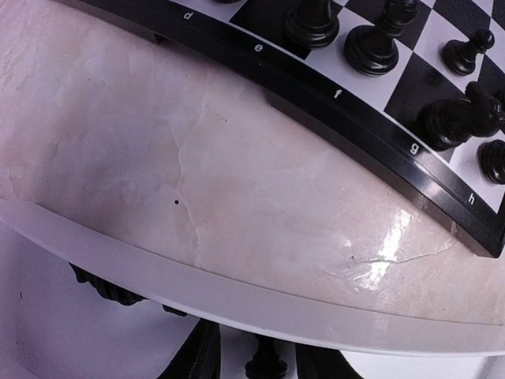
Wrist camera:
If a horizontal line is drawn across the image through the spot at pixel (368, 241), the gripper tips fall below it.
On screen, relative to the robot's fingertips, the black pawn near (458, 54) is higher.
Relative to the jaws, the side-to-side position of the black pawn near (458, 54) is 8 cm right.
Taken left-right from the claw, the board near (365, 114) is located 4 cm right.
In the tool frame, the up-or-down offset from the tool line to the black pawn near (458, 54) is 10 cm up.
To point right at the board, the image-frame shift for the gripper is up.
